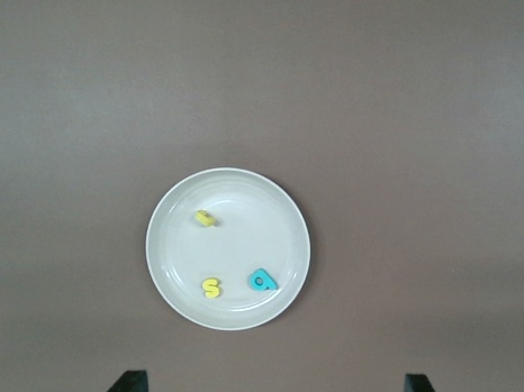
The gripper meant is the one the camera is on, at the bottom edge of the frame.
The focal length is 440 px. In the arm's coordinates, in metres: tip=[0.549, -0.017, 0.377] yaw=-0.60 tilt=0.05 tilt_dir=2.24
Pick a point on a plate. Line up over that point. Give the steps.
Plate: at (254, 251)
Going straight down, the gripper lands at: (310, 244)
Error right in the picture: about -0.071 m
Error up in the picture: about -0.010 m
Picture right, in the arm's axes = (cos(yaw), sin(yaw)) = (cos(-0.60), sin(-0.60)) = (0.825, -0.565)
Picture up, in the arm's axes = (-sin(yaw), cos(yaw)) = (0.565, 0.825)
Move = error right * picture right + error up * picture up = -0.071 * (0.825, -0.565) + (-0.010) * (0.565, 0.825) = (-0.064, 0.032) m
New position = tip + move = (0.549, -0.017) + (-0.064, 0.032) = (0.485, 0.015) m
Distance to move = sqrt((-0.064)^2 + 0.032^2) = 0.072 m
Lined up to begin with (within 0.02 m)? 0.072 >= 0.02, so no
